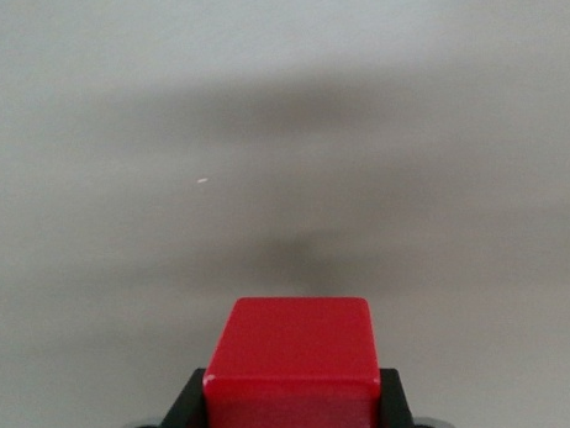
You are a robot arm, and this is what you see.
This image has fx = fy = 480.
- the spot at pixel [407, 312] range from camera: 11.5 in
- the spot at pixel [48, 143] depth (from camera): 10.3 in
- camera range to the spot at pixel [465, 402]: 12.4 in
